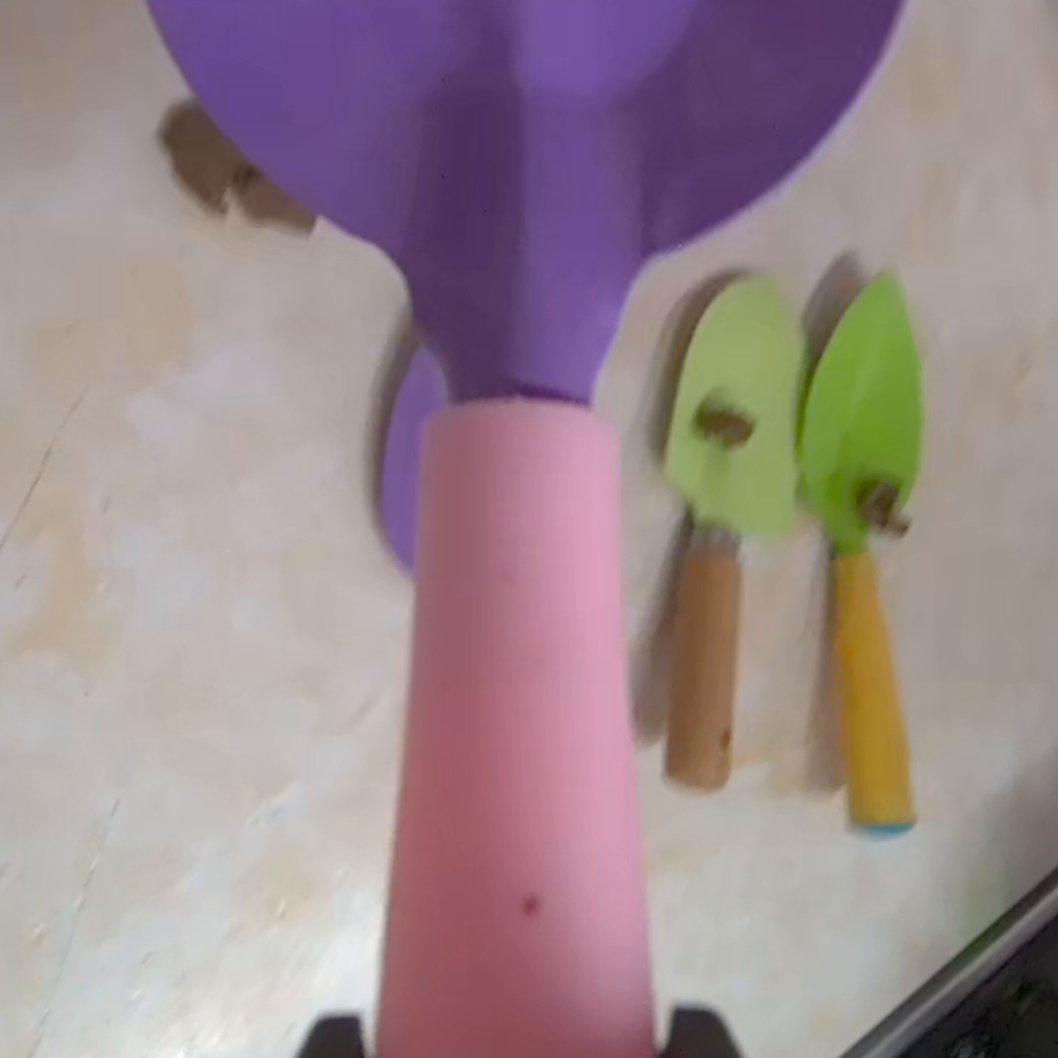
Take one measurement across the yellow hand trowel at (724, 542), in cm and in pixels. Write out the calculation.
True size ~ 18.3 cm
Endpoints: (711, 788), (740, 277)
Size in pixels = sqrt((740 - 711)**2 + (788 - 277)**2) = 512 px
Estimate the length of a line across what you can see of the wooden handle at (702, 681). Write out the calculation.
True size ~ 8.7 cm
Endpoints: (698, 788), (709, 527)
Size in pixels = sqrt((709 - 698)**2 + (788 - 527)**2) = 261 px
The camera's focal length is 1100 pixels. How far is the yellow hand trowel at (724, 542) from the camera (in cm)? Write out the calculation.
Distance from the camera = focal length * true size / size in pixels = 1100 * 18.3 / 512 = 39.3 cm
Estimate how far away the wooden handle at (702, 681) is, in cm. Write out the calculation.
Distance from the camera = focal length * true size / size in pixels = 1100 * 8.7 / 261 = 36.7 cm
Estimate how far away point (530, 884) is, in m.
0.076
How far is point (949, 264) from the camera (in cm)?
51.6
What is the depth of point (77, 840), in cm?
30.1
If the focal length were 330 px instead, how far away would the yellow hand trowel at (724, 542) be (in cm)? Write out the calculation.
Distance from the camera = focal length * true size / size in pixels = 330 * 18.3 / 512 = 11.8 cm
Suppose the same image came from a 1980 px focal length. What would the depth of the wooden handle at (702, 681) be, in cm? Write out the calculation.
Distance from the camera = focal length * true size / size in pixels = 1980 * 8.7 / 261 = 66.0 cm
